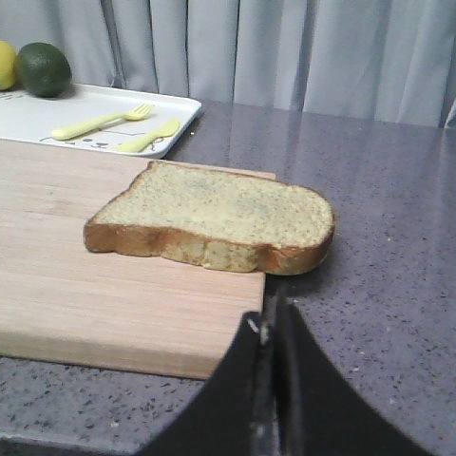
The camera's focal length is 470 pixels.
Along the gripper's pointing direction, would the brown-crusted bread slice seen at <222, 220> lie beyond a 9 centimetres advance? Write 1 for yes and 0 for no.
1
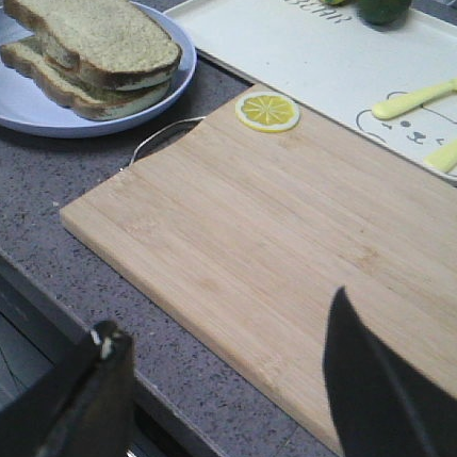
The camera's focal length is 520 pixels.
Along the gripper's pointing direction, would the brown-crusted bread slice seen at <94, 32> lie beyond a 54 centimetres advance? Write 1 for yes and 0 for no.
0
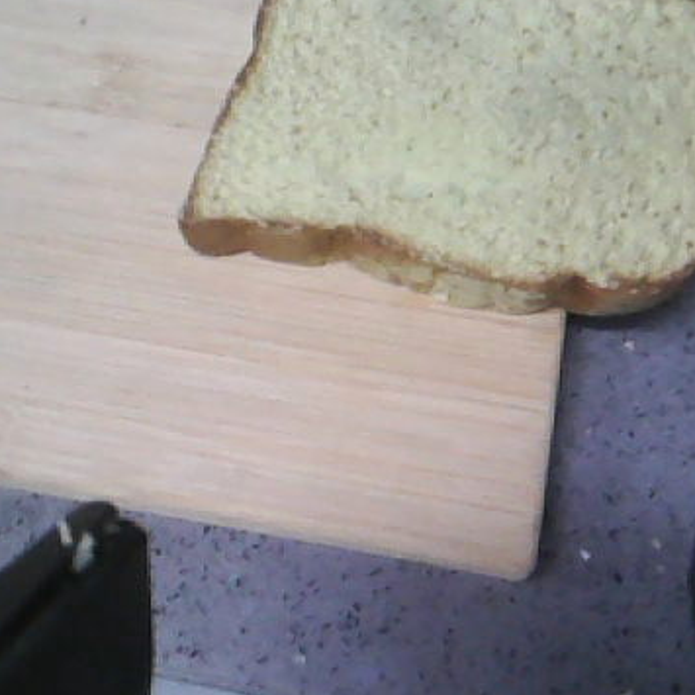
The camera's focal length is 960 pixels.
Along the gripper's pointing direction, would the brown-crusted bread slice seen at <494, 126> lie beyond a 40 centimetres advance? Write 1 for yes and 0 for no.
0
